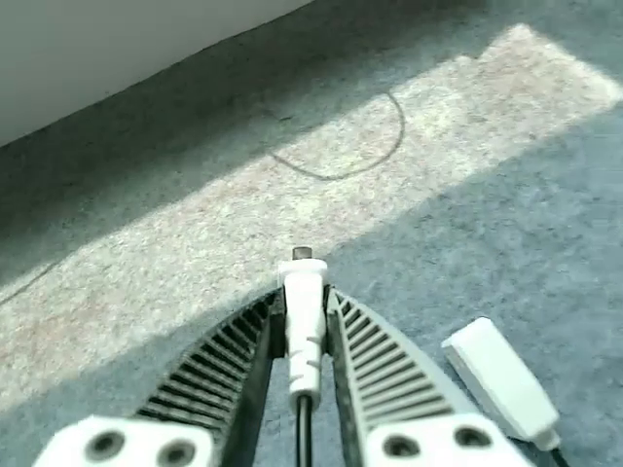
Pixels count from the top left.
The spot at (501, 390) nearer to the lens than the spot at (304, 315)?
No
How far is point (535, 363) located from the spot at (304, 315) (millimeters)? A rough figure will do. Number only.
168
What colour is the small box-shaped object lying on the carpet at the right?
It is white.
Can you estimate how far point (440, 244) is from the spot at (501, 390) (millimeters)? A rough figure will do. Number only.
100
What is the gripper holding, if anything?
It is holding a white cable connector with a metal tip.
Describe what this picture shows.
A gripper with ribbed fingers holds a white cable connector above a grey-blue carpet with a patch of sunlight, and a white box-shaped object with a cable lies to the right.
Estimate depth: point (173, 248). (Unit: millimeters) A rough figure will do. Number only.
313
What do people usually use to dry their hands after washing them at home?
A towel
